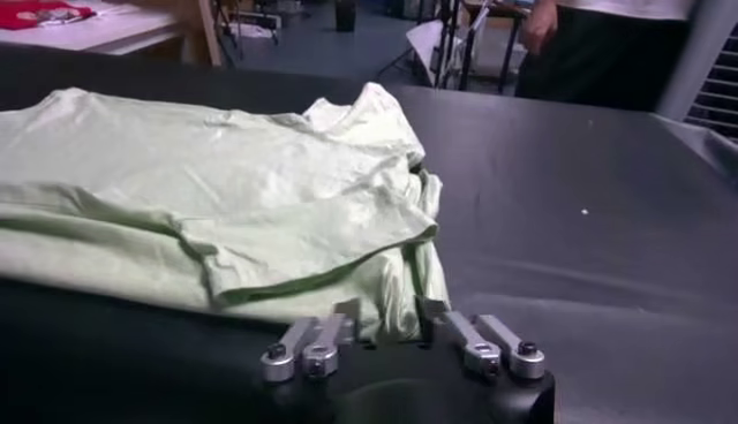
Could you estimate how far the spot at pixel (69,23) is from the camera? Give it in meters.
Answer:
Approximately 0.952 m.
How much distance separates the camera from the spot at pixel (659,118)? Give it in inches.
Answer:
24.3 in or so.
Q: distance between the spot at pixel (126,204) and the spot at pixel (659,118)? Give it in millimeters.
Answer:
Roughly 759 mm in a straight line.
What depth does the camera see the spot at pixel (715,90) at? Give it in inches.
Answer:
It's 37.9 in away.
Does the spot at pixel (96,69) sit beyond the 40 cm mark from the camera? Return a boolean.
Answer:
True
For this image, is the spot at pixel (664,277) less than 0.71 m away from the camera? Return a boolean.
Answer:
True
